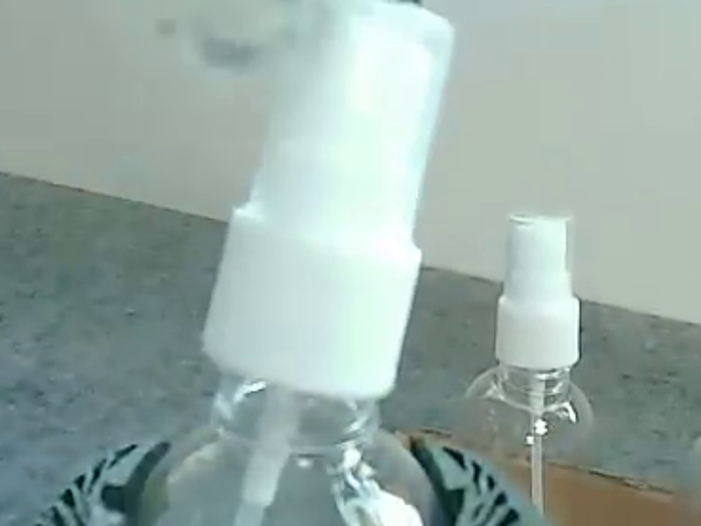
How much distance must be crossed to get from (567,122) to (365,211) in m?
0.38

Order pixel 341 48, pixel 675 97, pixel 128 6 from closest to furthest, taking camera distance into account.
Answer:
pixel 341 48 < pixel 675 97 < pixel 128 6

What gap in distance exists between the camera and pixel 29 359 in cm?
41.5

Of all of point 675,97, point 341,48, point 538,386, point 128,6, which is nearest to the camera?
point 341,48

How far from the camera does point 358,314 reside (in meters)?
0.09

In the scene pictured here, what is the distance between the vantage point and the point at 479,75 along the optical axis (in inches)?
17.99

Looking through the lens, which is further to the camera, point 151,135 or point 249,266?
point 151,135

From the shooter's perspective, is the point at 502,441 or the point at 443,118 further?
the point at 443,118

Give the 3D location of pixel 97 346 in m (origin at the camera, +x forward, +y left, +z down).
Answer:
(0.426, 0.127, 0.042)

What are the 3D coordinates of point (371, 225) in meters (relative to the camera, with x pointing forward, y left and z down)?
(0.088, -0.002, -0.004)

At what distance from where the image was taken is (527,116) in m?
0.46

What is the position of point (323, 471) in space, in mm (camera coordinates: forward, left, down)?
(92, 3, 23)

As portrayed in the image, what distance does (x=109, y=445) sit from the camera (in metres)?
0.36

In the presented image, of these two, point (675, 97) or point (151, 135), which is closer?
point (675, 97)

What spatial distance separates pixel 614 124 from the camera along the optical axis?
0.44 m

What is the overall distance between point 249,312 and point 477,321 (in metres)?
0.38

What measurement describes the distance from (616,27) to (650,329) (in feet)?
0.50

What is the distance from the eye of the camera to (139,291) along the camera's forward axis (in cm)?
47.3

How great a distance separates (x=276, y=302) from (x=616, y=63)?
381 mm

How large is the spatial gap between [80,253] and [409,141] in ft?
1.49

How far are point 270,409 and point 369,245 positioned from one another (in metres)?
0.02

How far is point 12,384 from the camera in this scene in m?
0.40

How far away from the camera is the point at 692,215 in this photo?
17.43 inches
